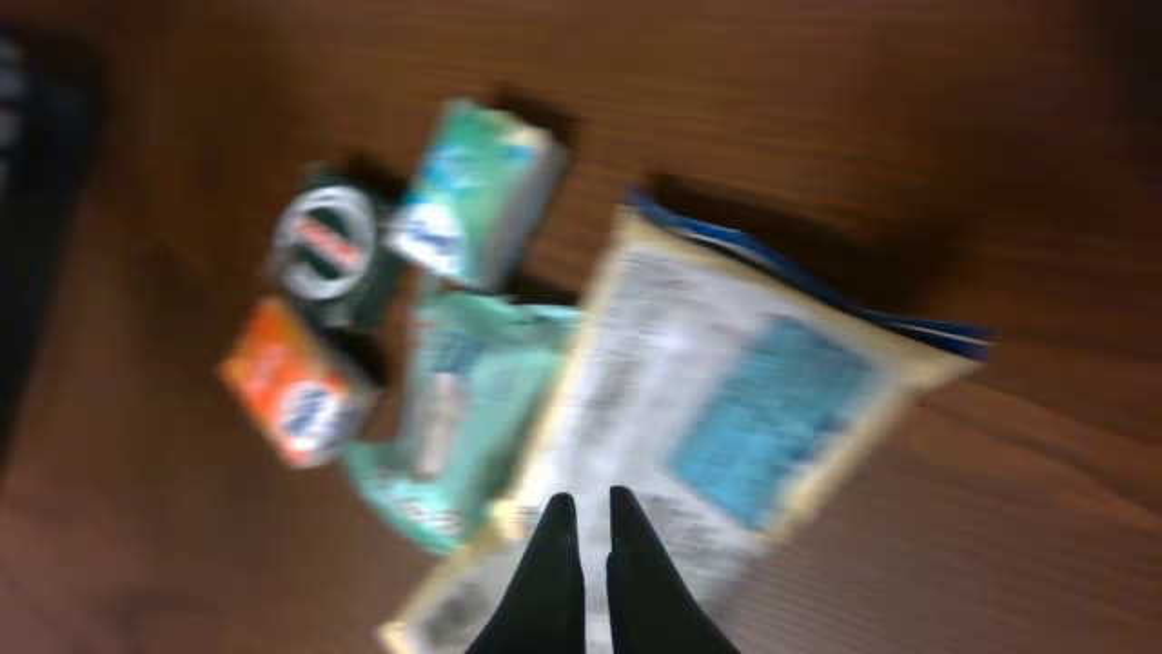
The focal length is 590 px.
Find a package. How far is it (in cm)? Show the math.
Location: (494, 160)
Endpoints: (440, 275), (514, 117)
Span in pixels = sqrt((514 - 440)^2 + (275 - 117)^2) = 174 px
Physical span: about 7.4 cm
Depth = focal length * physical span / span in pixels = 590 * 7.4 / 174 = 25.1 cm
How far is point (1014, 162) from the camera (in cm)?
20.4
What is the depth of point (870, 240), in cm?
21.9
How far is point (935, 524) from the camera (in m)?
0.204
